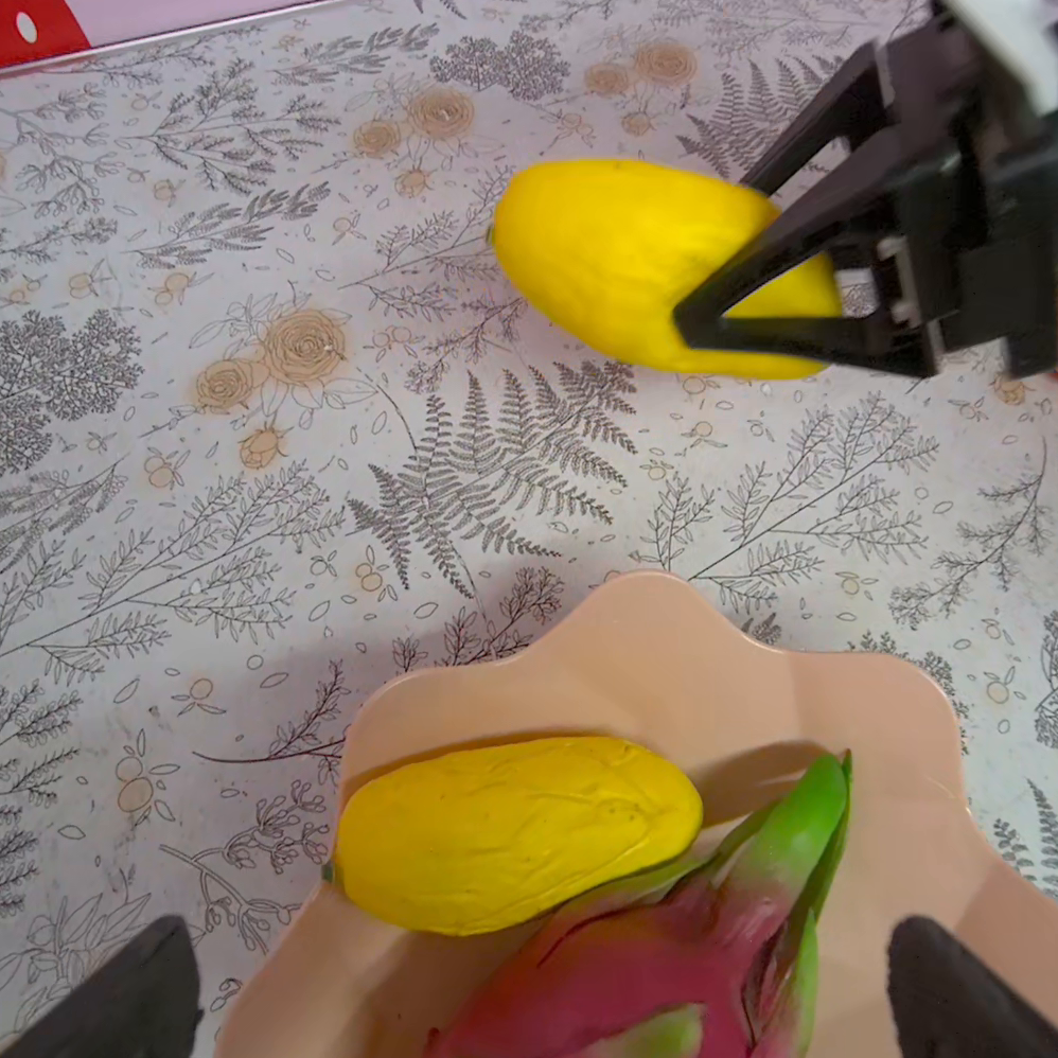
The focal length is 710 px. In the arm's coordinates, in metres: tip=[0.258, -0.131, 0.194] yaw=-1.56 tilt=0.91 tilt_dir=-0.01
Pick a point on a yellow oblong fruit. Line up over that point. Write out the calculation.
Yellow oblong fruit: pixel (516, 833)
Going straight down, the gripper lands at: (532, 927)
Offset right in the image ≈ -0.005 m
Offset up in the image ≈ 0.024 m
Image right, in the arm's axes = (cos(yaw), sin(yaw)) = (cos(-1.56), sin(-1.56)) = (0.011, -1.000)
Image up, in the arm's axes = (-sin(yaw), cos(yaw)) = (1.000, 0.011)
Move = offset right × image right + offset up × image up = -0.005 × (0.011, -1.000) + 0.024 × (1.000, 0.011) = (0.024, 0.005) m
Goal = tip + move = (0.258, -0.131) + (0.024, 0.005) = (0.282, -0.126) m
Distance to move = √(0.024² + 0.005²) = 0.025 m
Already lined up (within 0.02 m)? 0.025 ≥ 0.02, so no
